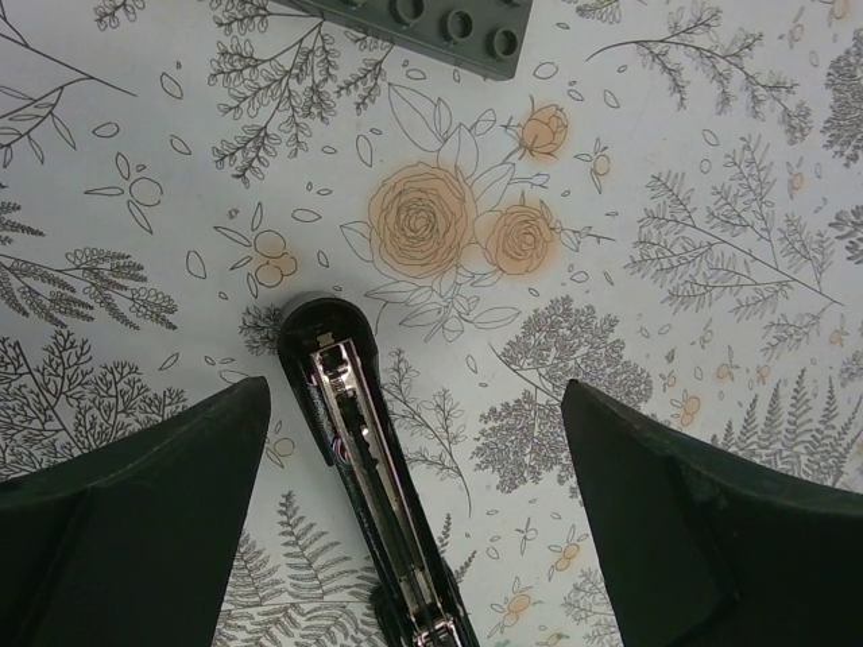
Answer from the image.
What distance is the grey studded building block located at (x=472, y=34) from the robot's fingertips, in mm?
Close to 106 millimeters.
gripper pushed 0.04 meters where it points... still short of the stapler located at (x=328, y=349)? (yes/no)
no
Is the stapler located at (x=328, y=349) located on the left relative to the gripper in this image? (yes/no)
yes
